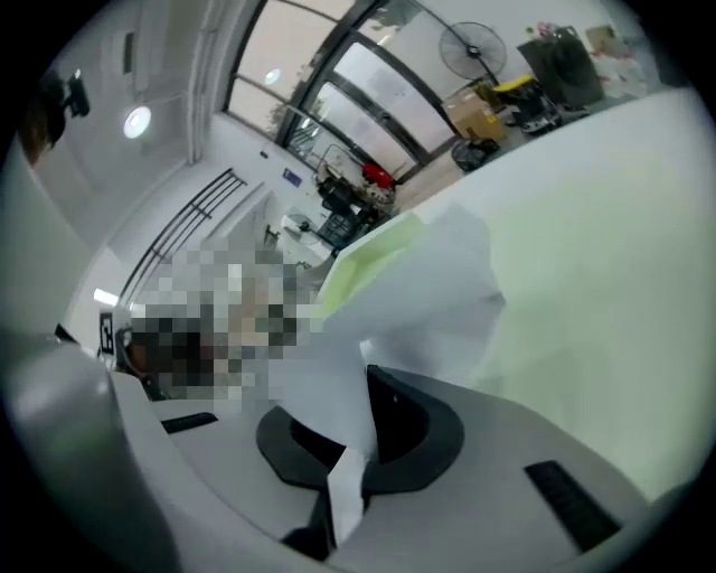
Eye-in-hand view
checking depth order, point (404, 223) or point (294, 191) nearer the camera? point (404, 223)
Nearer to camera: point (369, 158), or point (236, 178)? point (369, 158)
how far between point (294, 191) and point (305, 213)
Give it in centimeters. 59 centimetres
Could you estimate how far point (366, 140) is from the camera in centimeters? 248 centimetres
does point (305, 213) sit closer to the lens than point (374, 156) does no
